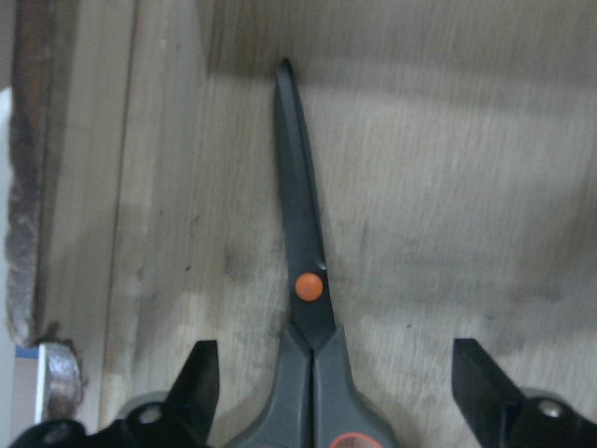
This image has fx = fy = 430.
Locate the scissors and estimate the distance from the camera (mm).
x=300, y=234, 144 millimetres
